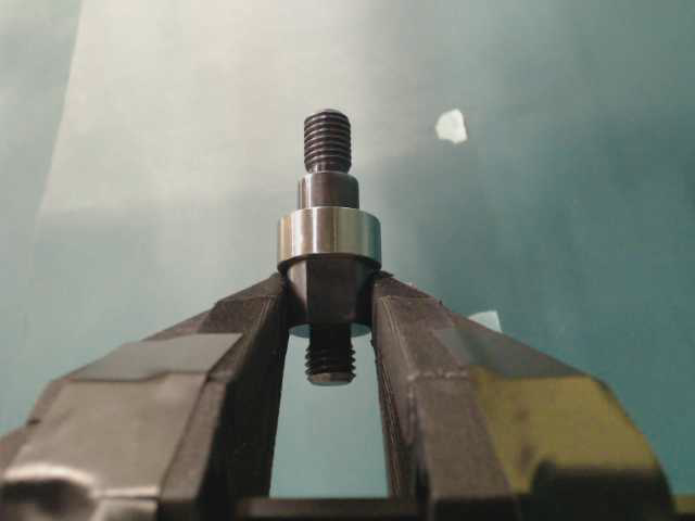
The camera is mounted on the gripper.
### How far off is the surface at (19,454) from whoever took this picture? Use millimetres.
79 mm

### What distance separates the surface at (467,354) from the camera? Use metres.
0.100 m

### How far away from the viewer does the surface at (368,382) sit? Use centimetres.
24.0 cm

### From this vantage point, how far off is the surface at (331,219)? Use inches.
5.7 in

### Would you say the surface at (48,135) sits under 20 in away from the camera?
yes

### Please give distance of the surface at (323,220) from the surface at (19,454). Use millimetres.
79 mm

